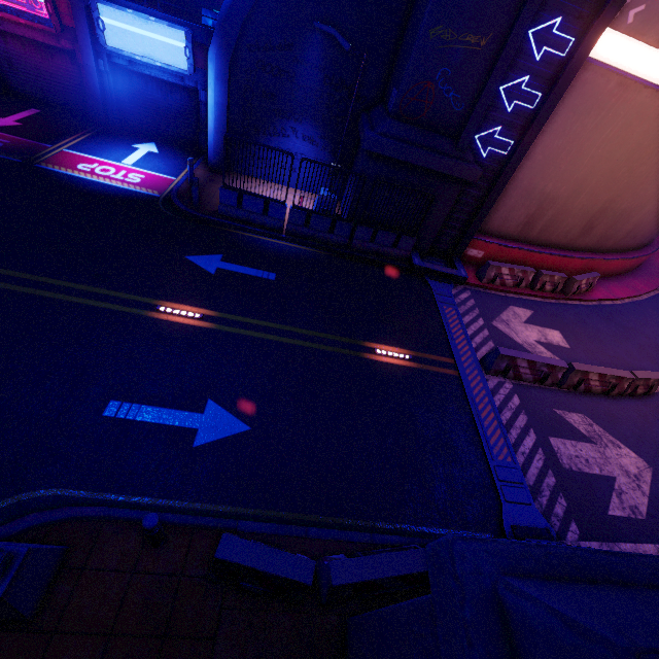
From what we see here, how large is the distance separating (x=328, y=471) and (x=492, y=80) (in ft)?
40.9

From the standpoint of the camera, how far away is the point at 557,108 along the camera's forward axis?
38.0 feet

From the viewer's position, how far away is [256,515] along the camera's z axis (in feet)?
20.1

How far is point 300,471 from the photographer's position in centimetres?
691

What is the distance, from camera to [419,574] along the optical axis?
5.38m

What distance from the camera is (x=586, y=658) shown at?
206 cm

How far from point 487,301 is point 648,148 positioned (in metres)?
8.58

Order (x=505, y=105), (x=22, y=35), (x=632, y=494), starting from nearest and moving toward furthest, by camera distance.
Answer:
(x=632, y=494)
(x=505, y=105)
(x=22, y=35)

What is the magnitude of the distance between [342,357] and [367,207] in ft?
20.4

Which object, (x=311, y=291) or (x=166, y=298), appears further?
(x=311, y=291)

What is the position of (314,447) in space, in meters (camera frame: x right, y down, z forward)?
(-0.33, 2.63, 7.36)

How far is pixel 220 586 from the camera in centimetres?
516

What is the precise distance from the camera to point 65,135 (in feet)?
46.6

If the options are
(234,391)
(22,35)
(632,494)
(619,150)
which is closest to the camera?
(234,391)

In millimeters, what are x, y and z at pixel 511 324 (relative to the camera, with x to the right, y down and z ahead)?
(7162, -183, 12984)

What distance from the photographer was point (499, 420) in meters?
9.23

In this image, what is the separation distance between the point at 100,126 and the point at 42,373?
47.9 feet

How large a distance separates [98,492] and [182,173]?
43.8ft

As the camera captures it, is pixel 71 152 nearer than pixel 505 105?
No

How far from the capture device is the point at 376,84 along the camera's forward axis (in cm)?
1312

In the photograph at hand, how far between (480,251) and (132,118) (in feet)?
59.1

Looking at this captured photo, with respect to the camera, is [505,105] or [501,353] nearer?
[501,353]

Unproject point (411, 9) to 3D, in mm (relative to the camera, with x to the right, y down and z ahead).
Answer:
(2814, -10992, 11328)
